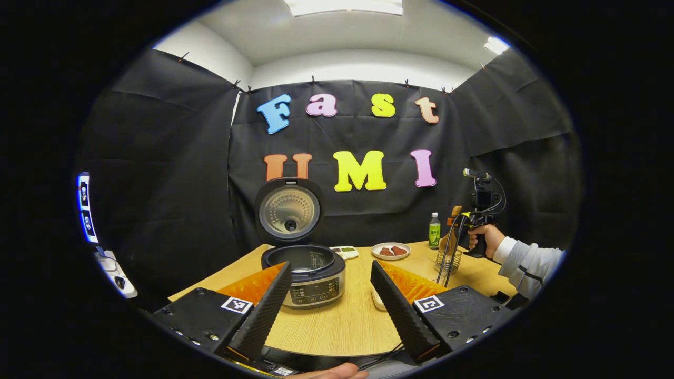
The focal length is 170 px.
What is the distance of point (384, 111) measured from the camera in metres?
1.063

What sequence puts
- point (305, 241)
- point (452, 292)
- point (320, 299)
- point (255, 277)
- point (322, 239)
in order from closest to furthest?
point (452, 292), point (255, 277), point (320, 299), point (305, 241), point (322, 239)

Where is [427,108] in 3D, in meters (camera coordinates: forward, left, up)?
(1.035, -0.715, 0.759)

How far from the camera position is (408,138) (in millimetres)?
1056

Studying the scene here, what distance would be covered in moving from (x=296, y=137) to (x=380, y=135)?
58.1 cm

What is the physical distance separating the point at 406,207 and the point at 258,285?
3.545 ft

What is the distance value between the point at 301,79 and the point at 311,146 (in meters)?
0.726

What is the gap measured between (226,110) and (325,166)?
877mm

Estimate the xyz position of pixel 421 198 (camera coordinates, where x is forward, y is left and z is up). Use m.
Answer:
(1.039, -0.567, -0.043)

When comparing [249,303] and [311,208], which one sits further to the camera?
[311,208]

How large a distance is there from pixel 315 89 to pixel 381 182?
94.3 cm

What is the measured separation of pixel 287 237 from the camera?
488 millimetres

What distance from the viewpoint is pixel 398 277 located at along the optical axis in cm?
11.0

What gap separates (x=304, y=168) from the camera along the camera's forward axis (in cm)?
104.6

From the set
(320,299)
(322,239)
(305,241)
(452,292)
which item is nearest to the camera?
(452,292)

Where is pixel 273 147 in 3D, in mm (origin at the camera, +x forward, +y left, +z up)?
(1023, 431, 345)

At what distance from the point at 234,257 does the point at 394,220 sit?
1119 millimetres

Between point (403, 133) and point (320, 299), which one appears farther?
point (403, 133)

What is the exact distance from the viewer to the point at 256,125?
3.297ft

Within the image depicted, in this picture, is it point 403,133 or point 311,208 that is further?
point 403,133

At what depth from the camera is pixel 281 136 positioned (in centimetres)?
103.5

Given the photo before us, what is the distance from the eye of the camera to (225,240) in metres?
0.844

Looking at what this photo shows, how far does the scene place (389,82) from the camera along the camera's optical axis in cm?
104.9
